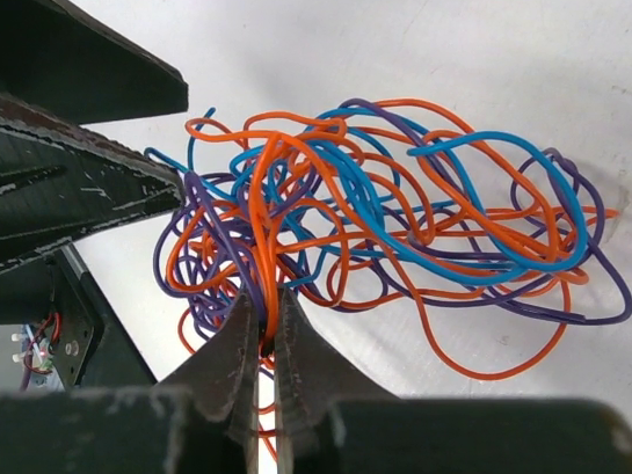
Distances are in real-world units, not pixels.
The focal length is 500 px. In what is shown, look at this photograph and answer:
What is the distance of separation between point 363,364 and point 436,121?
116 millimetres

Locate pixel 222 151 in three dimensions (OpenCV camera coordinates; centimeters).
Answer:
(-6.2, -5.6, 31.7)

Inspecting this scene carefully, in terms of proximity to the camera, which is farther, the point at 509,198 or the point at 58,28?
the point at 509,198

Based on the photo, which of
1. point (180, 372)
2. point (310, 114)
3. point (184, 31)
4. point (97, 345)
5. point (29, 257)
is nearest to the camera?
point (180, 372)

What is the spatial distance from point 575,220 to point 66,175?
147 mm

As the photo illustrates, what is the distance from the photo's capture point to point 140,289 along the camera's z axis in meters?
0.366

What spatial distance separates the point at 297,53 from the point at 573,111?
14.9cm

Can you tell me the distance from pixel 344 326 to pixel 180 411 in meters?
0.218

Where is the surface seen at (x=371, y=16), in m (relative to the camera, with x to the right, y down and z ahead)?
(0.026, -0.110, 0.250)

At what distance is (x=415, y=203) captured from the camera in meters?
0.225

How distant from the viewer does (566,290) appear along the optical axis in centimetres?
18.7

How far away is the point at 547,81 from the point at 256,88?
16.3cm

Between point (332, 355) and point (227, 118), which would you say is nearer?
point (332, 355)

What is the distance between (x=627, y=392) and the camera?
0.174 metres

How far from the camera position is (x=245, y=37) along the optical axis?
1.008 ft

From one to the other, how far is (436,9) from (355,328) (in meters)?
0.150

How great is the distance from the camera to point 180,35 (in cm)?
35.3

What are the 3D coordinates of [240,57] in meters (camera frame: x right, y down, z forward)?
(-0.049, -0.113, 0.309)

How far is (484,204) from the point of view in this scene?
0.684 feet

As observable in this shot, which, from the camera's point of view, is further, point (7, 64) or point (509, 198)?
point (509, 198)

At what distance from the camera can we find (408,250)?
5.43 inches

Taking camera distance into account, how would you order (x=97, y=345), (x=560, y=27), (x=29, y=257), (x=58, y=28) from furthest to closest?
(x=97, y=345)
(x=560, y=27)
(x=58, y=28)
(x=29, y=257)

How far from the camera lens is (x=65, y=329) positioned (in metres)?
0.426
